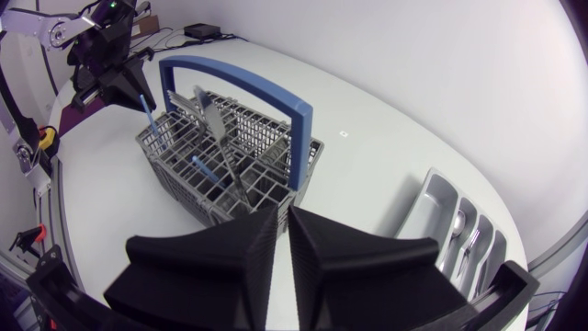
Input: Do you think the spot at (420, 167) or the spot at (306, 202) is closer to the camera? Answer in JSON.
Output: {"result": "spot at (306, 202)"}
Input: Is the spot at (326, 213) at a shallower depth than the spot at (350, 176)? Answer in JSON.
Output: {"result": true}
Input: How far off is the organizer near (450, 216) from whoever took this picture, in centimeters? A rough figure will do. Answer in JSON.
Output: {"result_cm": 28}
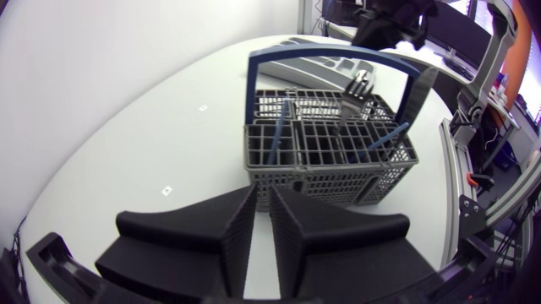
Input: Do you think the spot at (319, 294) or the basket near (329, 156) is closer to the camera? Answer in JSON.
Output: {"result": "spot at (319, 294)"}
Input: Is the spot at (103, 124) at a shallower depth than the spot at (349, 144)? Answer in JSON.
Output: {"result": false}
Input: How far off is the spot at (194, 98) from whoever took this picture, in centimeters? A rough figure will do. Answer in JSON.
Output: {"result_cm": 49}
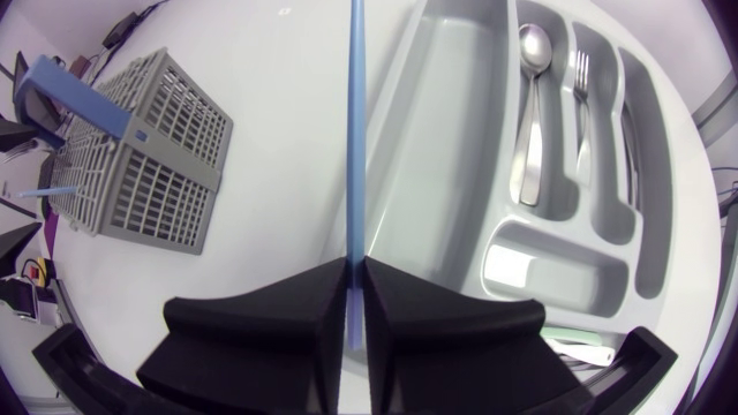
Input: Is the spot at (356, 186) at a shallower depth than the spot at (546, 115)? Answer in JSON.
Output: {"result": true}
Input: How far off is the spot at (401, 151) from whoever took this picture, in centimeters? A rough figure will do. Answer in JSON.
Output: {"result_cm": 20}
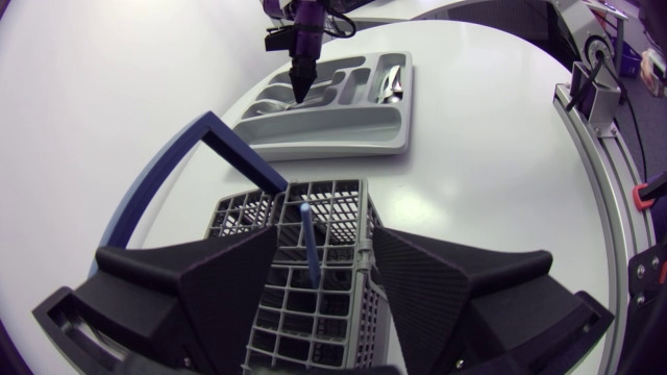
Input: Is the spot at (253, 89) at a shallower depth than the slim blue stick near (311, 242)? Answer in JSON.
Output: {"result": false}
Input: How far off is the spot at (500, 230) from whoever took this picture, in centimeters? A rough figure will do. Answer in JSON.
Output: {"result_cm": 19}
